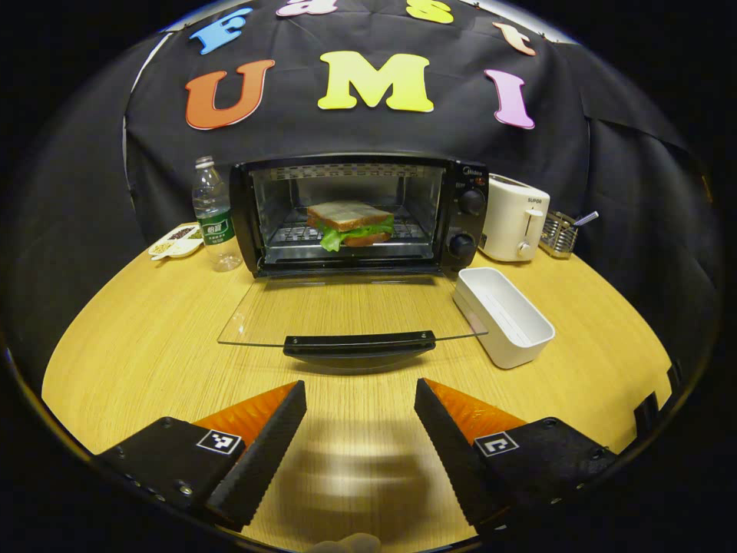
- Find the distance between the white rectangular plastic tray located at <504, 315> and the camera. I need it in m.
= 0.263
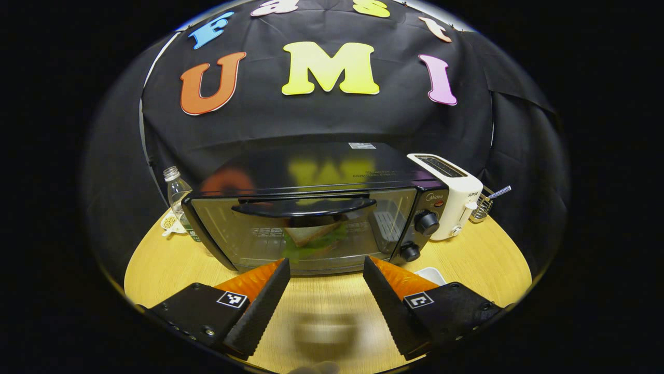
- Find the distance between the door handle located at <303, 210> and the camera. I need it in m.
= 0.134
